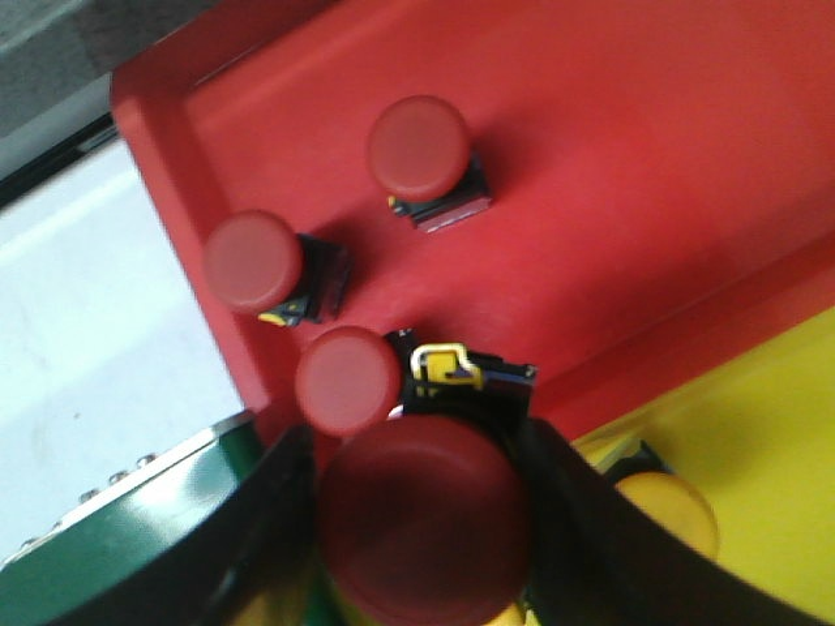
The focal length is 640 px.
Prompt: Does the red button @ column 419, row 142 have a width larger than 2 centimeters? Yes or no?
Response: yes

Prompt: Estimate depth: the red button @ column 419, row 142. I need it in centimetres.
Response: 23.1 centimeters

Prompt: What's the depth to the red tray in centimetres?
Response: 28.6 centimeters

